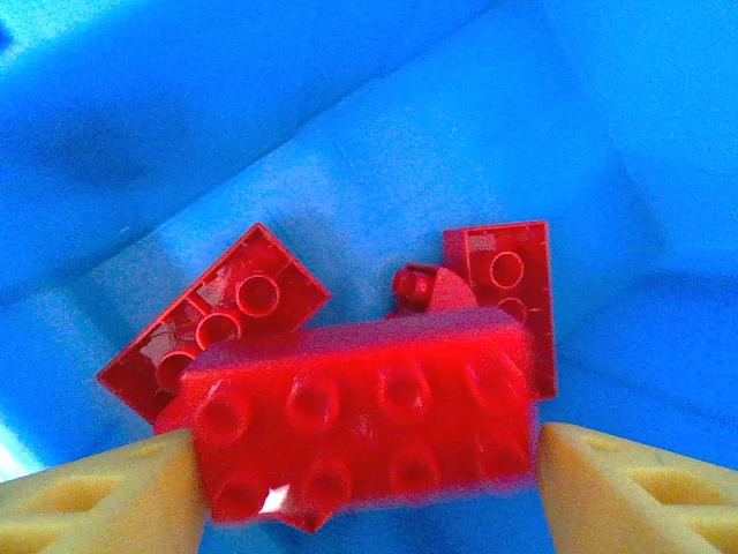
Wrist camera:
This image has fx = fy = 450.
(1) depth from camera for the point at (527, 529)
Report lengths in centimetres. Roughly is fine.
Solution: Approximately 12 cm.
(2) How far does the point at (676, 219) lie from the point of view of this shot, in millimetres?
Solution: I'd say 180 mm.
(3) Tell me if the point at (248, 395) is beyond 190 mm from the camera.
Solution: no
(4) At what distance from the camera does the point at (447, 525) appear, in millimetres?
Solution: 137 mm or so.
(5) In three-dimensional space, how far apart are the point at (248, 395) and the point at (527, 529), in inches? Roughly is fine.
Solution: About 4 in.
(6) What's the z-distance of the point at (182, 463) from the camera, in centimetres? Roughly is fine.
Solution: 8 cm, roughly.
